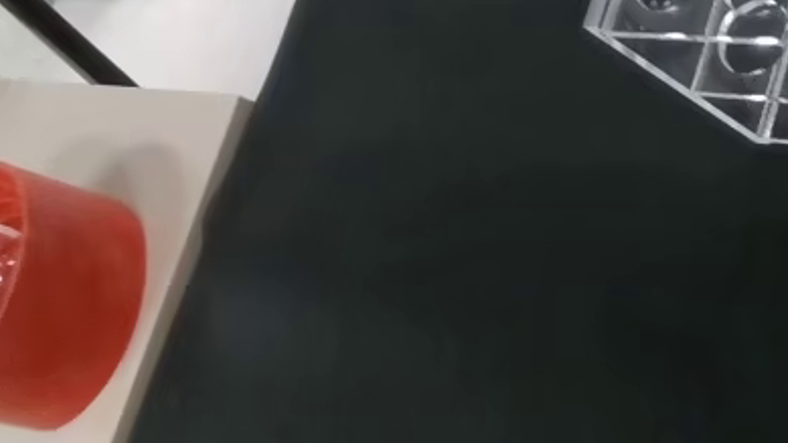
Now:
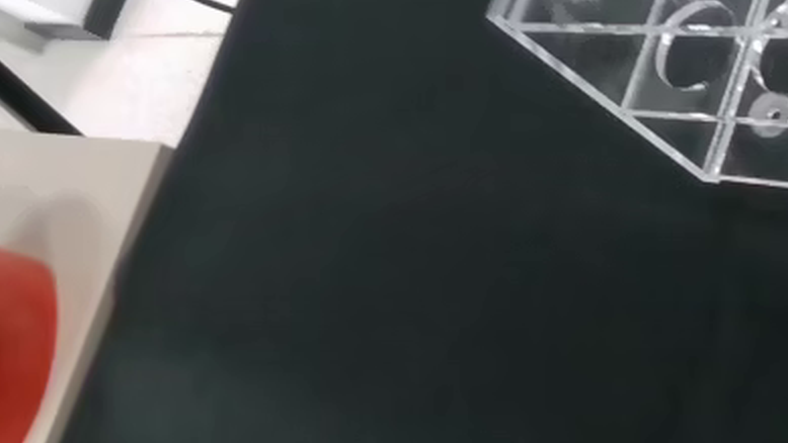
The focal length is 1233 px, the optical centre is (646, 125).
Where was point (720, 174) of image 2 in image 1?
[770, 138]
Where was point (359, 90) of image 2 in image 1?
[431, 55]
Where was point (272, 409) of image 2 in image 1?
[359, 334]
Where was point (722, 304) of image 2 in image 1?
[766, 246]
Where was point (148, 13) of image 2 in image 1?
out of view
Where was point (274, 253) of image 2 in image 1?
[355, 199]
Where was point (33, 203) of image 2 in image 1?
[116, 150]
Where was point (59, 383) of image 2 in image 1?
[151, 312]
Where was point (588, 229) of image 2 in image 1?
[646, 181]
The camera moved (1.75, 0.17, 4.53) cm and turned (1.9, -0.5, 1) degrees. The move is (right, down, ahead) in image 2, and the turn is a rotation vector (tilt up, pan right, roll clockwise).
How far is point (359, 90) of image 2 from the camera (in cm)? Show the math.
In image 1: (431, 55)
Lens distortion: small
Without the rotation = (431, 55) rotated by (-1.9, 0.5, -1) degrees = (442, 100)
Parallax in x = 442 - 359 = 83 px
Pixels from centre = 442 - 646 = -204 px
Depth = (focal length * move right - pixels from centre * move ahead) / parallax = (1233 * 1.75 - (-204) * 4.53) / 83 = (2157.75 - (-924.12)) / 83 = 3081.87 / 83 = 37.1 cm
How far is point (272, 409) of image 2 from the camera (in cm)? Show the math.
In image 1: (359, 334)
Lens distortion: small
Without the rotation = (359, 334) rotated by (-1.9, 0.5, -1) degrees = (373, 381)
Parallax in x = 373 - 272 = 101 px
Pixels from centre = 373 - 646 = -273 px
Depth = (focal length * move right - pixels from centre * move ahead) / parallax = (1233 * 1.75 - (-273) * 4.53) / 101 = (2157.75 - (-1236.69)) / 101 = 3394.44 / 101 = 33.6 cm
